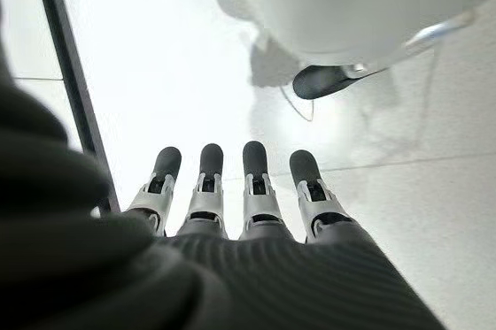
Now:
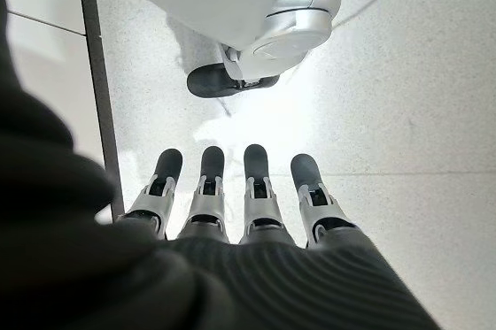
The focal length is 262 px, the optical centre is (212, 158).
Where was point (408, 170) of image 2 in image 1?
[380, 165]
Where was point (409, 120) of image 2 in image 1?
[372, 112]
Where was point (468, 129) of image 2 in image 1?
[445, 114]
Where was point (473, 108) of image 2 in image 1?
[448, 90]
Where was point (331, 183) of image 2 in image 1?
hidden
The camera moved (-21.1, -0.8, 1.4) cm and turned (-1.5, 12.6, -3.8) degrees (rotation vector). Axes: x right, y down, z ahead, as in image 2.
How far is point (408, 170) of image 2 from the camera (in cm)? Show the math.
Match in image 1: (380, 165)
Lens distortion: small
Corrected for the turn = (380, 165) rotated by (1.5, -12.6, 3.8) degrees = (307, 166)
Parallax in x = 307 - 408 = -101 px
Pixels from centre = 307 - 212 = 95 px
Depth = (focal length × move right - pixels from centre × move ahead) / parallax = (262 × (-21.1) - 95 × 1.4) / (-101) = (-5528.2 - 133) / (-101) = -5661.2 / (-101) = 56.1 cm
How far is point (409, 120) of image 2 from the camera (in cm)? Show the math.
Match in image 1: (372, 112)
Lens distortion: small
Corrected for the turn = (372, 112) rotated by (1.5, -12.6, 3.8) degrees = (304, 118)
Parallax in x = 304 - 409 = -105 px
Pixels from centre = 304 - 212 = 92 px
Depth = (focal length × move right - pixels from centre × move ahead) / parallax = (262 × (-21.1) - 92 × 1.4) / (-105) = (-5528.2 - 128.8) / (-105) = -5657 / (-105) = 53.9 cm
